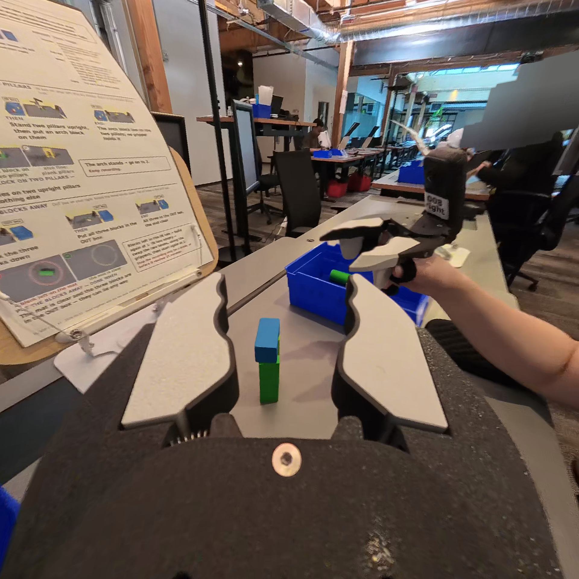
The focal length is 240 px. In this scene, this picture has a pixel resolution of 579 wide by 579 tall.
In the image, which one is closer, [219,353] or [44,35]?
[219,353]

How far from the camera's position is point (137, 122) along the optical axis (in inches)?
14.87

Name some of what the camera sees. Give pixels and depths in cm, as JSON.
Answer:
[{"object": "green cylinder", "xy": [340, 276], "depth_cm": 66.6}]

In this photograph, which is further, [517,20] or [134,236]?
[517,20]

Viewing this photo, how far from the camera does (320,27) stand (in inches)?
177.51

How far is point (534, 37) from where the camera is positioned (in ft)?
13.230

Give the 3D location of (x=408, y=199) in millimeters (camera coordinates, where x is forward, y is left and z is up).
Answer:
(1750, -855, 646)

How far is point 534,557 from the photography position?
0.041m

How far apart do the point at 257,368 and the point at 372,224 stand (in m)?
0.304

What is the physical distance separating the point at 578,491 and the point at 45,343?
4.706ft

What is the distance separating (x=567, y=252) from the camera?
108.13 inches

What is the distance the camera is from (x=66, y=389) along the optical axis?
388 mm

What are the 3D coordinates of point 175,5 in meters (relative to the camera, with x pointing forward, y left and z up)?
(3.915, 1.830, 4.580)

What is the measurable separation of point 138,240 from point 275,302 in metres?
0.324

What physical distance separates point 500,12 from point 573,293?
15.467 ft

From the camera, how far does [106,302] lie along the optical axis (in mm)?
333

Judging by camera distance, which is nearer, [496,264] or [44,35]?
[44,35]

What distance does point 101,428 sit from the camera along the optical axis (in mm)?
58
